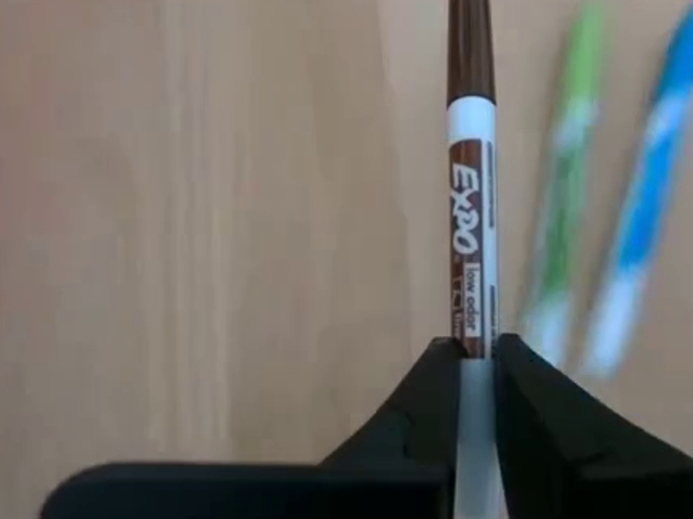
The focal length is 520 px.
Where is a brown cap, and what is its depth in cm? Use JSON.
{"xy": [471, 45], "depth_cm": 11.0}
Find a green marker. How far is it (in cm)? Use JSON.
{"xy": [562, 218], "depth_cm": 14.9}
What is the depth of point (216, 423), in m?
0.122
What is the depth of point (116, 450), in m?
0.118
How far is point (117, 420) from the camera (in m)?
0.120
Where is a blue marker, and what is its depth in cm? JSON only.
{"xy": [650, 202], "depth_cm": 14.7}
